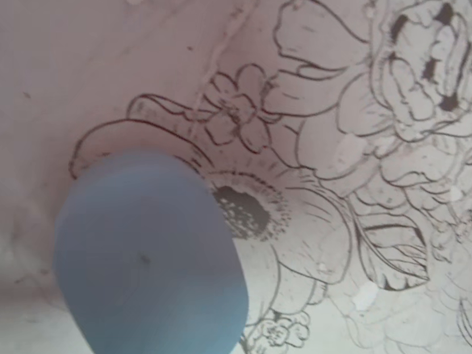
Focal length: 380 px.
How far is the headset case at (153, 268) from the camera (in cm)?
8.5
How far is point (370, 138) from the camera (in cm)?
13.2
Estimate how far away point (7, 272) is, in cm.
10.3
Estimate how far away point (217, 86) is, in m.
0.109
